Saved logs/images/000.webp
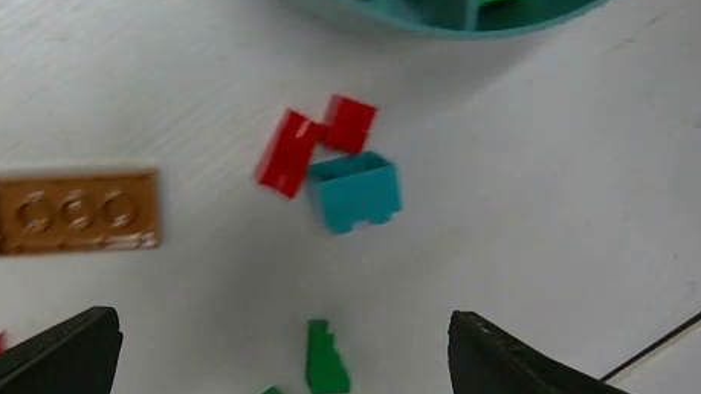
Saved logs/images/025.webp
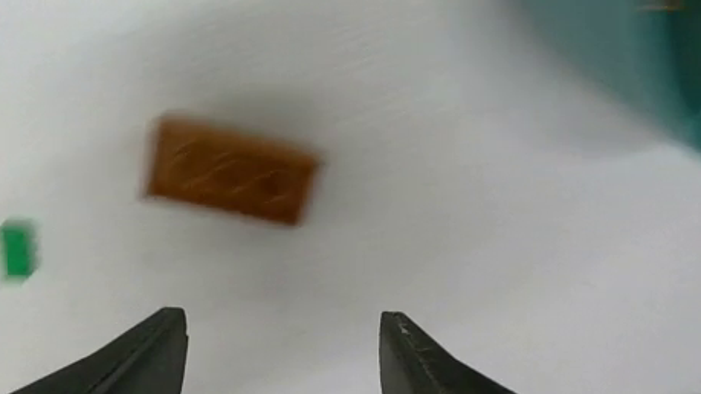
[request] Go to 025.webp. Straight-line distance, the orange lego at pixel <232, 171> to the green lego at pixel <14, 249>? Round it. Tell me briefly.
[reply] Around 10 cm.
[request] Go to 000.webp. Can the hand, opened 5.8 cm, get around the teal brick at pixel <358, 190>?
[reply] yes
